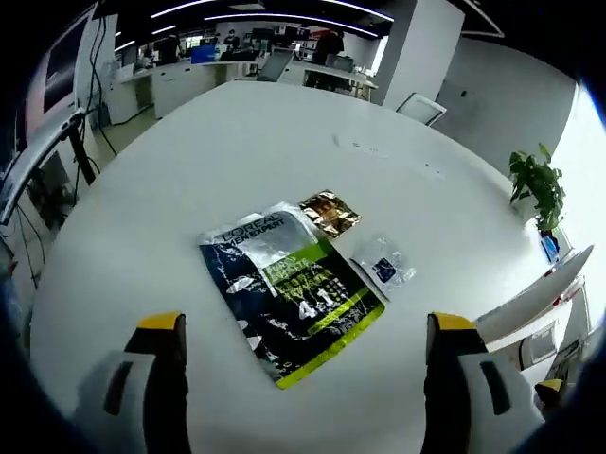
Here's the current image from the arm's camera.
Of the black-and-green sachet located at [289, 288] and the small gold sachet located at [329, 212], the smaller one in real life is the small gold sachet.
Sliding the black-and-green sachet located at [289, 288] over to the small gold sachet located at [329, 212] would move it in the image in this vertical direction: up.
